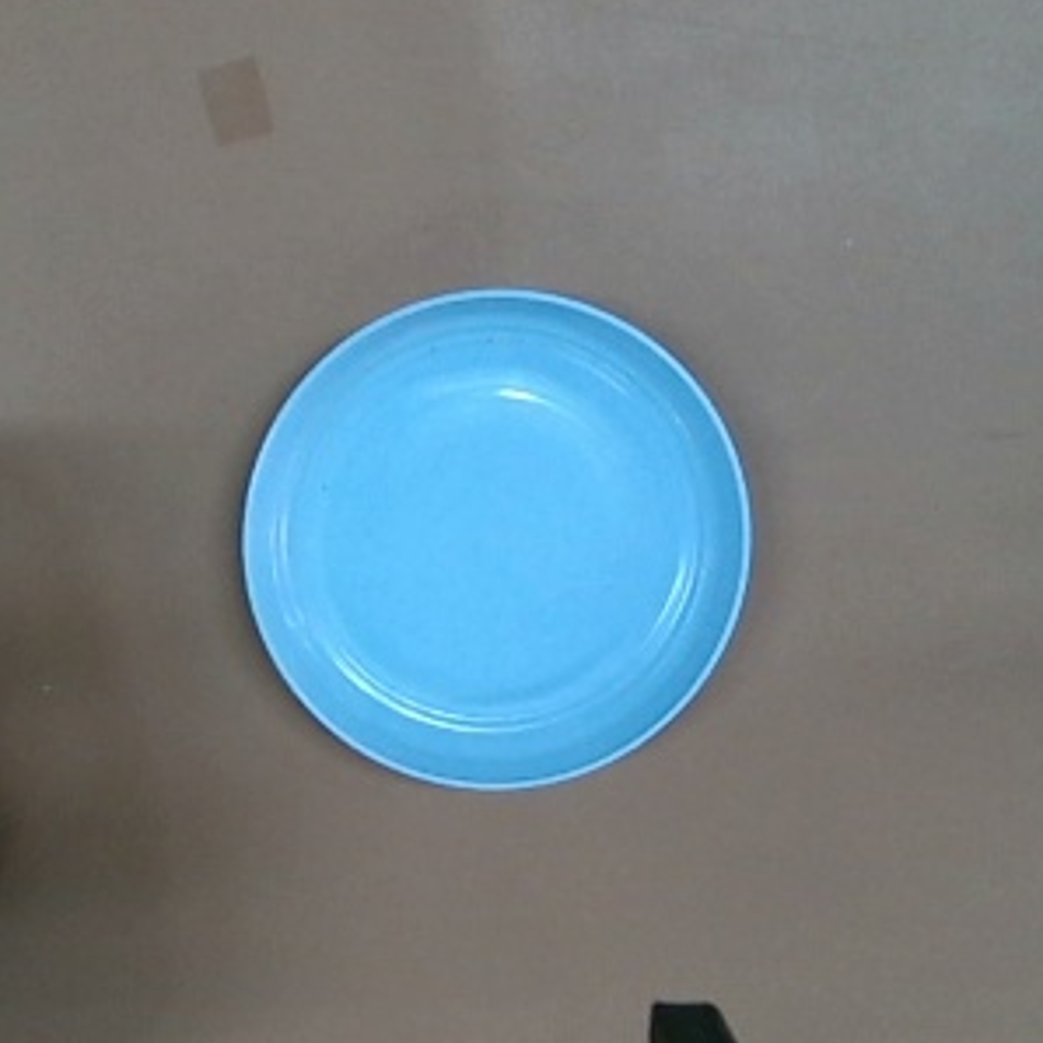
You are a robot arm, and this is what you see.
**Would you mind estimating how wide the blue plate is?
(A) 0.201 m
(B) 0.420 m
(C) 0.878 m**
(A) 0.201 m

